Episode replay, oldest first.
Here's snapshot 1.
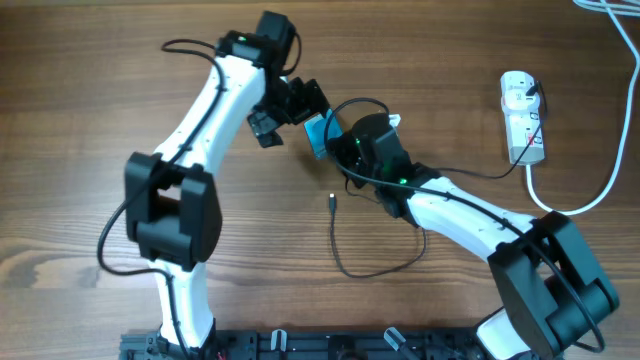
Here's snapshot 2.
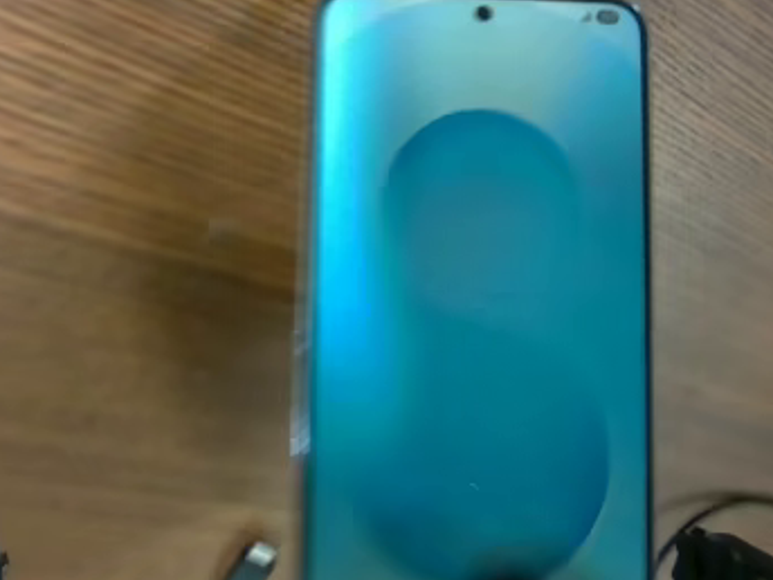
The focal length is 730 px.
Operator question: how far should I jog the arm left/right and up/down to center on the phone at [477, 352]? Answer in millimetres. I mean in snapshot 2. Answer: right by 23 mm and up by 8 mm
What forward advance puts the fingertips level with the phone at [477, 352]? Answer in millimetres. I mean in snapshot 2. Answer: 43 mm
